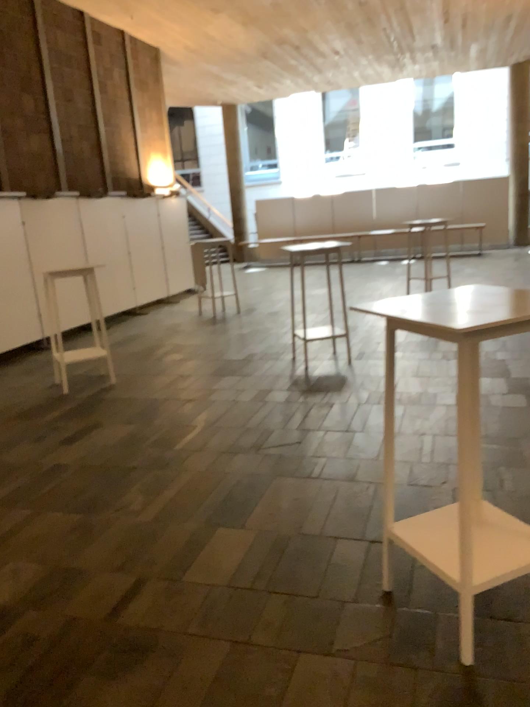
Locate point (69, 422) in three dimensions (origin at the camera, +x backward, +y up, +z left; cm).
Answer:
(-471, -61, 154)

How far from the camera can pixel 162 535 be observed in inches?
118

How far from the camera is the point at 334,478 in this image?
347cm

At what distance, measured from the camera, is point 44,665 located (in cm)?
217

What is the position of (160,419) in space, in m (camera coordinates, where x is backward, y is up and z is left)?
(-4.64, -0.58, 0.81)

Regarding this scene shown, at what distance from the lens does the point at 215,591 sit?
8.20 feet

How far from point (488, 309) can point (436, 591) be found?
3.80 ft

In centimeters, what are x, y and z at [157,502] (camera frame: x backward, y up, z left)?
(-334, -88, 60)

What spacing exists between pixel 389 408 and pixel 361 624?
0.95m

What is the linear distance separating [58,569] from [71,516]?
1.67 feet

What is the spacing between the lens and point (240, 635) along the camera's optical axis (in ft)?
7.29

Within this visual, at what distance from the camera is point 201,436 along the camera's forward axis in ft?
14.0

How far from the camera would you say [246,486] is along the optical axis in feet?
11.3

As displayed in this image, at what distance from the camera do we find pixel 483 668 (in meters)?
2.00

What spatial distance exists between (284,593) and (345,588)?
251 mm

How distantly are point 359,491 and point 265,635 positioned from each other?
122cm

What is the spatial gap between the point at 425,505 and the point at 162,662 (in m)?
1.53

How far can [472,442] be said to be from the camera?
7.34 feet
